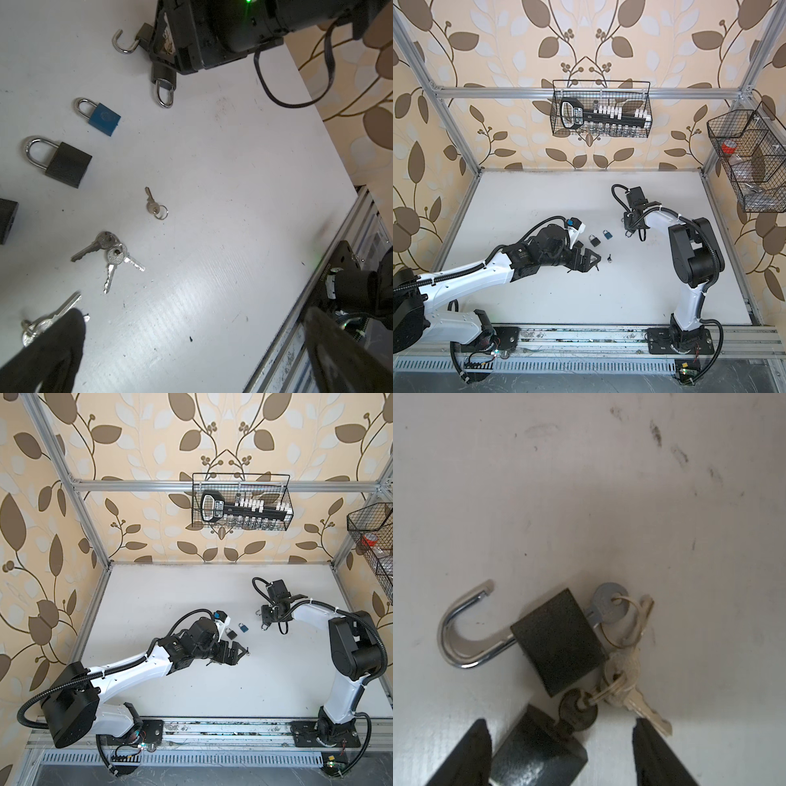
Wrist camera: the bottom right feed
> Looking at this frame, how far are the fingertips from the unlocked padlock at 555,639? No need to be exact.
The gap is 3 cm.
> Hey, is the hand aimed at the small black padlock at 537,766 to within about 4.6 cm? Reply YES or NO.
YES.
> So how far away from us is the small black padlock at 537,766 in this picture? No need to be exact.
I'd estimate 11 cm.
